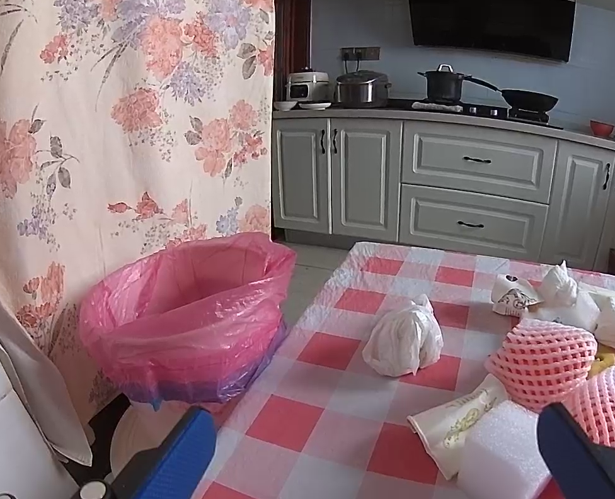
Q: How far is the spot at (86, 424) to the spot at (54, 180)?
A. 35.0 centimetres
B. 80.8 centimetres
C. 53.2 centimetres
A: A.
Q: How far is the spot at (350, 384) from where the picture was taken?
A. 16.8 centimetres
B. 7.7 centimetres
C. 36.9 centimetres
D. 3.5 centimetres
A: C.
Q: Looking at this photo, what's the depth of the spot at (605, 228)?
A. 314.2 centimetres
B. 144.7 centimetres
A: B.
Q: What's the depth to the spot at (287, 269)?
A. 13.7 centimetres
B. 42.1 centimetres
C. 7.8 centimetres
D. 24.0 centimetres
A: B.
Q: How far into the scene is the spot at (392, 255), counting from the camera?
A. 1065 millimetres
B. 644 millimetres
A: B.
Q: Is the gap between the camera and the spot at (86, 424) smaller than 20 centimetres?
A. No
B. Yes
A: A.
